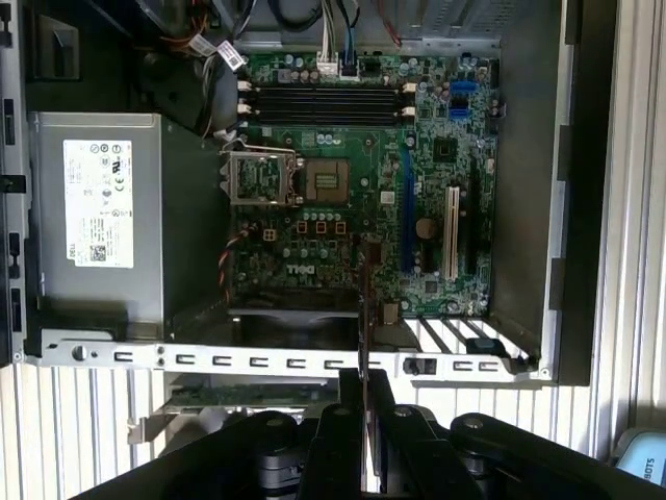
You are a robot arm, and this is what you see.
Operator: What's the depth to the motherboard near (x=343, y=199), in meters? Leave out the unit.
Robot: 0.387
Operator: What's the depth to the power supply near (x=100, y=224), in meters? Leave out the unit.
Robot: 0.253
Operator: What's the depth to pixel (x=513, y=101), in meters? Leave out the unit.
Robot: 0.347
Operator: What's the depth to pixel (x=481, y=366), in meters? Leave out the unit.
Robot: 0.240
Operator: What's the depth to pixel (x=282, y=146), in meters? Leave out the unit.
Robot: 0.387
